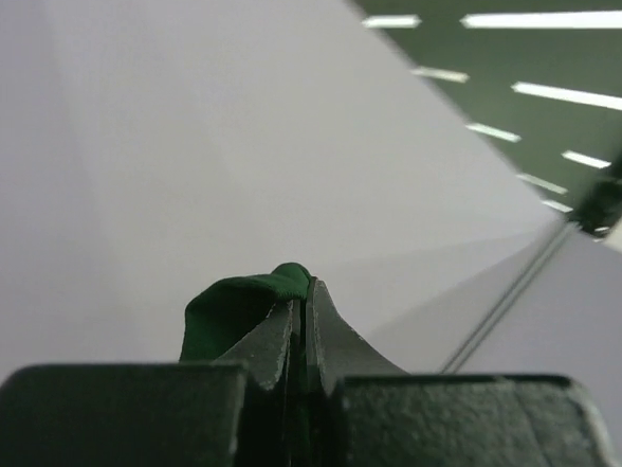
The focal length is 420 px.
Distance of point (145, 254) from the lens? 63.3 cm
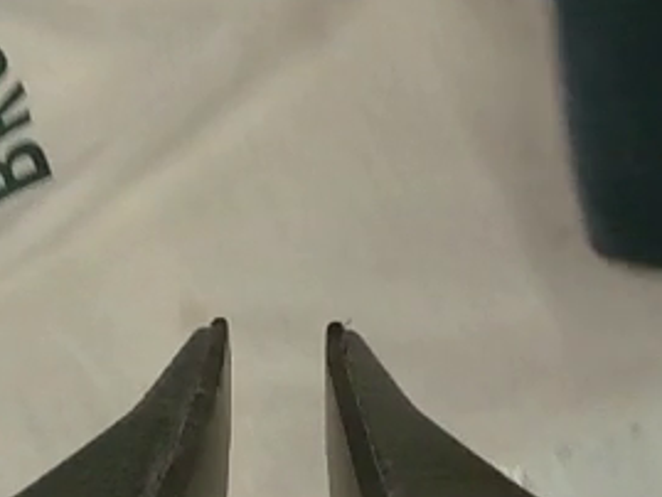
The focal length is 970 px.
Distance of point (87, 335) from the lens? 27.4 cm
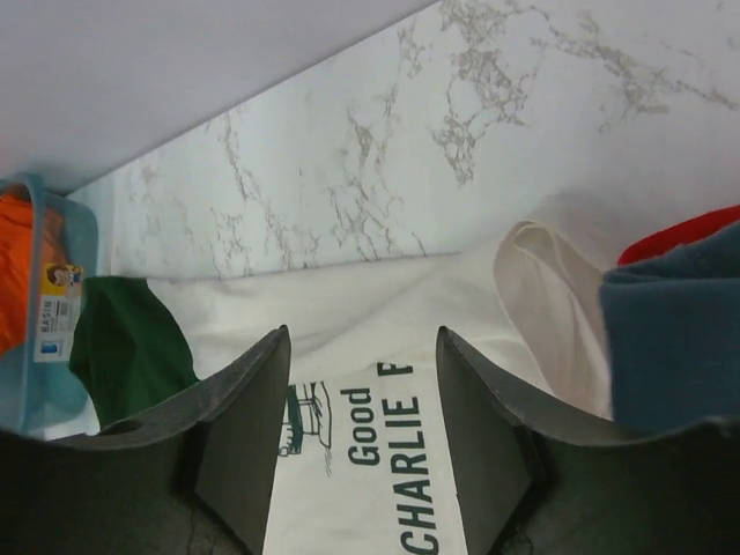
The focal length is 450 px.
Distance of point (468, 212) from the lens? 29.7 cm
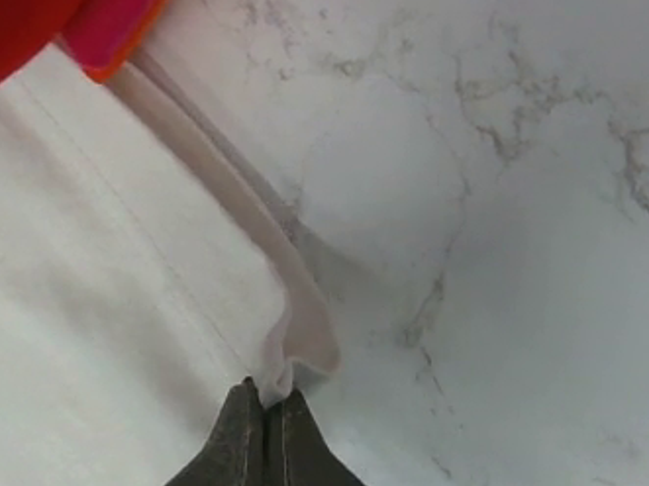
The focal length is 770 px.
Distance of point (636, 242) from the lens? 13.7 cm
